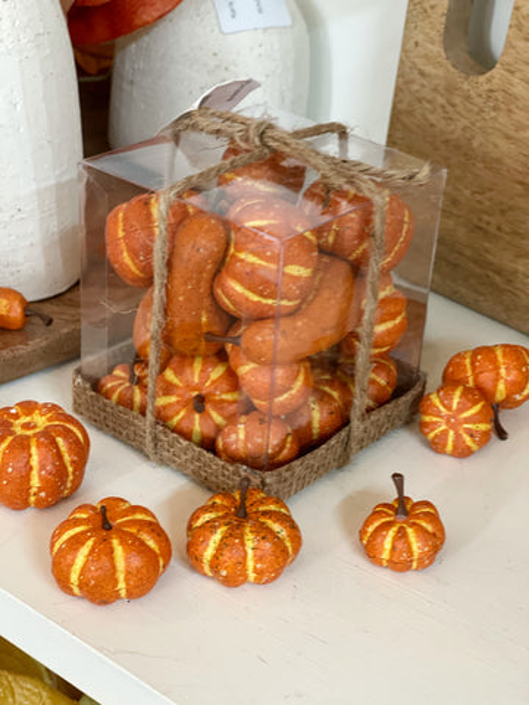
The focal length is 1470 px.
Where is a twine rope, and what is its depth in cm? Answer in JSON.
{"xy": [329, 175], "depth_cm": 63.3}
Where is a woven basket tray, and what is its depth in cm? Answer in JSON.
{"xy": [232, 473], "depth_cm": 63.5}
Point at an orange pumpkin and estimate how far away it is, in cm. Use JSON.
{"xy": [266, 260], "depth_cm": 60.1}
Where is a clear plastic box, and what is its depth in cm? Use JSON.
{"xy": [253, 304], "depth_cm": 61.3}
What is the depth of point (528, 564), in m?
0.624
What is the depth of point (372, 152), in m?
0.702
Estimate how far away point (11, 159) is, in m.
0.713
